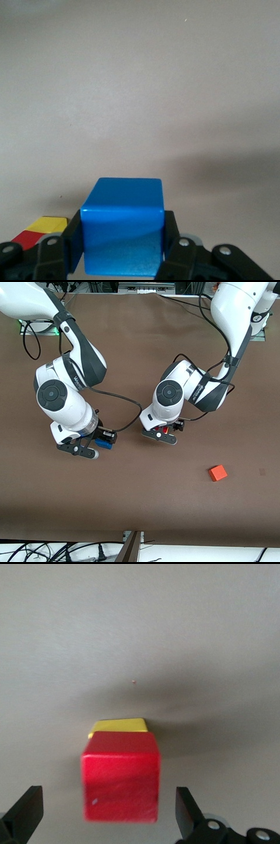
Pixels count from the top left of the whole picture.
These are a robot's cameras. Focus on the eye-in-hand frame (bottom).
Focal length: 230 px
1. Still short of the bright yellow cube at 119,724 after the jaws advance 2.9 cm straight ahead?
Yep.
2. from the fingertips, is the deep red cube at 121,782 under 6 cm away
Yep.
